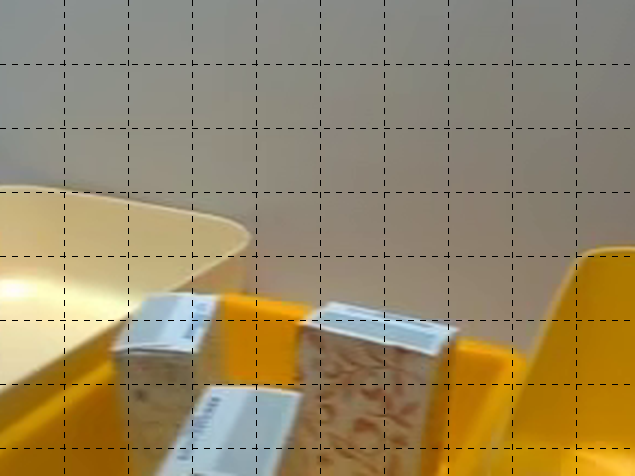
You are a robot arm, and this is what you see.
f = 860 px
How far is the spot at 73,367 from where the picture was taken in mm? 383
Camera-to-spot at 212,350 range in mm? 364
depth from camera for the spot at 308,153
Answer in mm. 545
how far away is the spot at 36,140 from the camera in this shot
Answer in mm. 644
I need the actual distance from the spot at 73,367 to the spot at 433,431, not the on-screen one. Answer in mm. 164
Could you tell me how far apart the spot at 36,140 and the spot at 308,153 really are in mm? 228
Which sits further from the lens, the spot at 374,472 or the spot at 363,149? spot at 363,149
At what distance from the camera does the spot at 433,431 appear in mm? 361
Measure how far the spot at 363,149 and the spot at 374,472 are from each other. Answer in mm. 227
